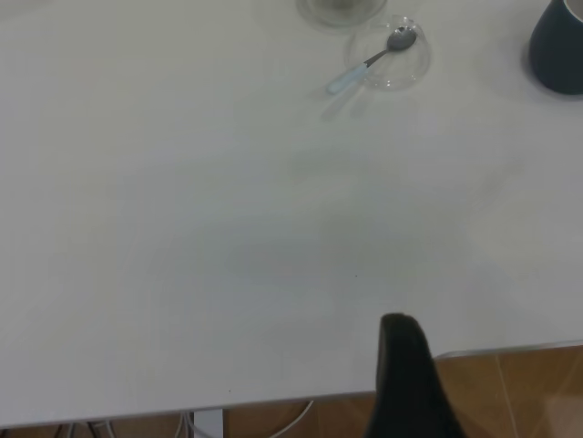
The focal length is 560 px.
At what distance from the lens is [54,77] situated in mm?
593

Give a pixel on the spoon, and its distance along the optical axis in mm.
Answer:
(369, 62), 584 mm

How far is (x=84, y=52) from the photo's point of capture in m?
0.606

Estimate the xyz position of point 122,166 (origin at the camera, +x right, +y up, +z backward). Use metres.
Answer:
(-0.170, 0.057, -0.544)

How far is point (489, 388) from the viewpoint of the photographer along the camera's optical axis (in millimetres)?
1199

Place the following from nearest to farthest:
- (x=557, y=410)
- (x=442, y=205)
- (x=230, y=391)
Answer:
(x=230, y=391) < (x=442, y=205) < (x=557, y=410)

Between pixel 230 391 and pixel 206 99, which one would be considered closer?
pixel 230 391

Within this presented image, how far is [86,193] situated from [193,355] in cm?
19.1

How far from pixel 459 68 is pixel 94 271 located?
16.13 inches

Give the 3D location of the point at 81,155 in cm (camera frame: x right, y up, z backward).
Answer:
(-21.2, 6.8, -55.1)

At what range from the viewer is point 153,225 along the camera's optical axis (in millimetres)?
516

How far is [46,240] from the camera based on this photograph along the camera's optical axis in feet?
1.685

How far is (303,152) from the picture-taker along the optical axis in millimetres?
544

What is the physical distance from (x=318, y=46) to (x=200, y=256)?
10.43 inches

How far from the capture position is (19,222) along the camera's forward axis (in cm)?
52.3

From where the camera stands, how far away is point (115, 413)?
1.472 feet

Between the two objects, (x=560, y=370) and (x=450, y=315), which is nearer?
(x=450, y=315)

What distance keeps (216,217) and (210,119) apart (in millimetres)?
110
